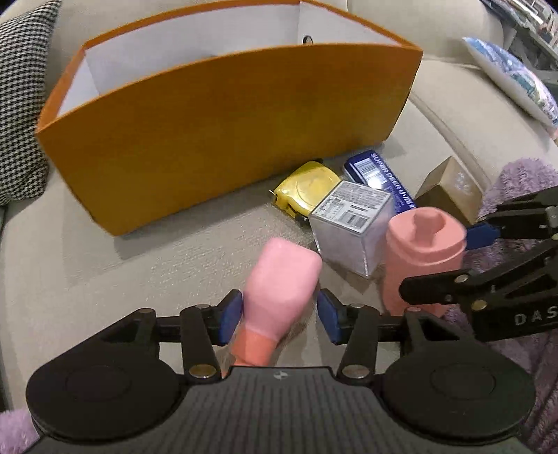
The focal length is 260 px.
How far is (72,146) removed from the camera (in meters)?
0.11

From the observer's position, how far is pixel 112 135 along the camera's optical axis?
0.12 metres

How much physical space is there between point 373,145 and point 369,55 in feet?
0.41

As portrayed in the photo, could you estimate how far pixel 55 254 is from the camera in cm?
18.1

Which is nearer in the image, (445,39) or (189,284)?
(189,284)

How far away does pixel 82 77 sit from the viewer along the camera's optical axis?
18.2 cm

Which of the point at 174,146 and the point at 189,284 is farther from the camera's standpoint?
the point at 189,284

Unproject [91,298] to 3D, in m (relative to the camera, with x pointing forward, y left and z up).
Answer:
(0.169, 0.155, -0.055)

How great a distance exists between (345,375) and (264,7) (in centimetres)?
38.3

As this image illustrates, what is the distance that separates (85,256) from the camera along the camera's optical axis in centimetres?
18.3

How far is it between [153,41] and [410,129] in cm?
34.2

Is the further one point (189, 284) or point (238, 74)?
point (189, 284)

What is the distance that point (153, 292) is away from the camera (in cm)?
17.8

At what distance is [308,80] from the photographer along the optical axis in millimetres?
153

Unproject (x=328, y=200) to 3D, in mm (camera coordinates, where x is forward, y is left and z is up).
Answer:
(178, -33, 21)

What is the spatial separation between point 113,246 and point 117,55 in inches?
9.17

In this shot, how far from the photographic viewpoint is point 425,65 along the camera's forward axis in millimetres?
430

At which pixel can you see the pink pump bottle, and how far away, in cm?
[281, 292], 14.3 cm
